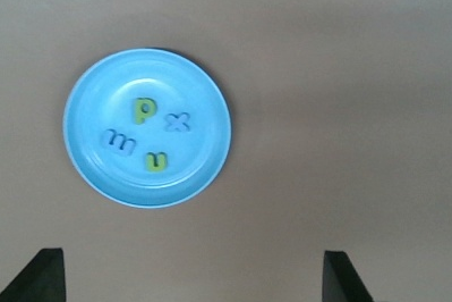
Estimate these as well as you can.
the blue plate broader than 0.082 meters
(A) Yes
(B) No
A
Looking at this photo, what's the depth of the blue plate?
(A) 0.542 meters
(B) 0.291 meters
(C) 1.009 meters
A
